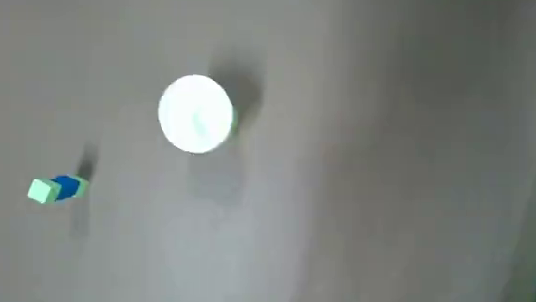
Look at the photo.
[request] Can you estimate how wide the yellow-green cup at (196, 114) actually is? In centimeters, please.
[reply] 7.6 centimeters
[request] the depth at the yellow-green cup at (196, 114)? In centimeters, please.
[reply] 36.6 centimeters
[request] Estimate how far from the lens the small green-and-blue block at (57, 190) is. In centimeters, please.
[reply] 41.3 centimeters
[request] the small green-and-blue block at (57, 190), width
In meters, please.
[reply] 0.029 meters
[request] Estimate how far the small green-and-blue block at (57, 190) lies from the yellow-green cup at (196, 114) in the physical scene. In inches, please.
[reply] 7.6 inches
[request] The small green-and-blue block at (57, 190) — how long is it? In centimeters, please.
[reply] 7.4 centimeters
